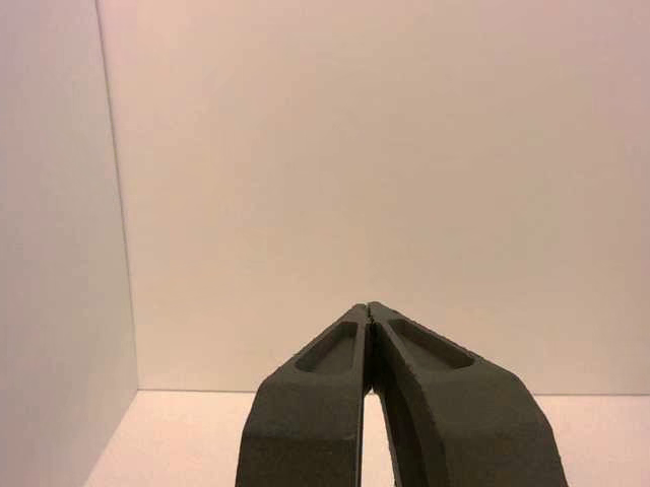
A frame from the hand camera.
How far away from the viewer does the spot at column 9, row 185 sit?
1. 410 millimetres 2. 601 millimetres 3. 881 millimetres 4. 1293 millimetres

1. 410 millimetres

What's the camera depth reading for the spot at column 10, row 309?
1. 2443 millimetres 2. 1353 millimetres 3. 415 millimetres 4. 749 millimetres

3. 415 millimetres

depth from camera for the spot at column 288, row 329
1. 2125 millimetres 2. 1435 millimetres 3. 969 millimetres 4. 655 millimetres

4. 655 millimetres

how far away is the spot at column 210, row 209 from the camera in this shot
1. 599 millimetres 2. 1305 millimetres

1. 599 millimetres

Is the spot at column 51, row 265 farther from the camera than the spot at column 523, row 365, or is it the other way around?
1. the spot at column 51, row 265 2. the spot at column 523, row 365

2. the spot at column 523, row 365

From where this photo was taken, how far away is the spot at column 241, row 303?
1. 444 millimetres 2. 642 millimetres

2. 642 millimetres

